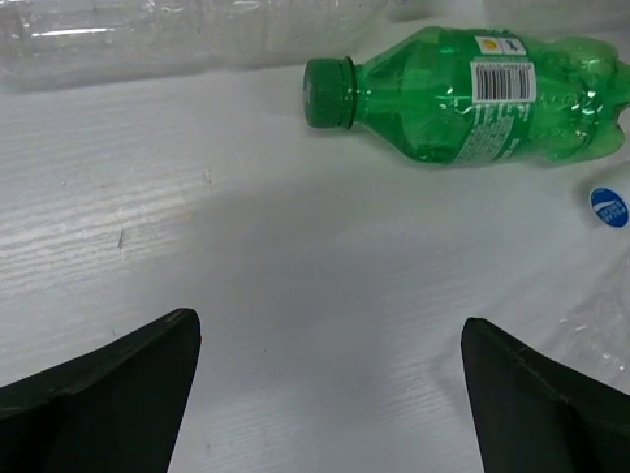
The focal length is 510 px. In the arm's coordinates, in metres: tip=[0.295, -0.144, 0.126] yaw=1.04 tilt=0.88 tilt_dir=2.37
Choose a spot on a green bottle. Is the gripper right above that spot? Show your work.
Green bottle: at (451, 97)
Where the gripper would land: (275, 293)
Offset right in the picture ≈ 0.066 m
Offset up in the picture ≈ 0.087 m
Picture right, in the arm's axes = (cos(yaw), sin(yaw)) = (cos(1.04), sin(1.04)) = (0.506, 0.862)
Picture up, in the arm's axes = (-sin(yaw), cos(yaw)) = (-0.862, 0.506)
Move = offset right · picture right + offset up · picture up = 0.066 · (0.506, 0.862) + 0.087 · (-0.862, 0.506) = (-0.042, 0.101) m
Goal = tip + move = (0.295, -0.144) + (-0.042, 0.101) = (0.253, -0.043) m
Distance to move = √((-0.042)² + 0.101²) = 0.109 m
Lined up (within 0.02 m)? 0.109 ≥ 0.02, so no
